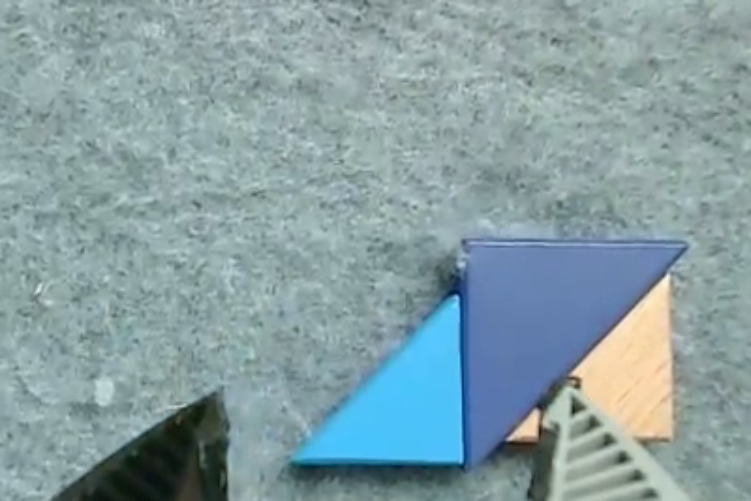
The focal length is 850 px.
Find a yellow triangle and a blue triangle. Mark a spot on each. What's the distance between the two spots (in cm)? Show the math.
Yellow triangle: pixel (626, 376), depth ≈ 17.3 cm
Blue triangle: pixel (400, 419), depth ≈ 17.0 cm
Offset in the image plane ≈ 4.7 cm
Depth offset = 17.3 − 17.0 = 0.3 cm
Straight-line distance = √(offset in the image plane² + depth offset²) = √(4.7² + 0.3²) = 4.7 cm
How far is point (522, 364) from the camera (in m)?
0.171
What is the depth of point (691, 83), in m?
0.187
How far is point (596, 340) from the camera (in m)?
0.173
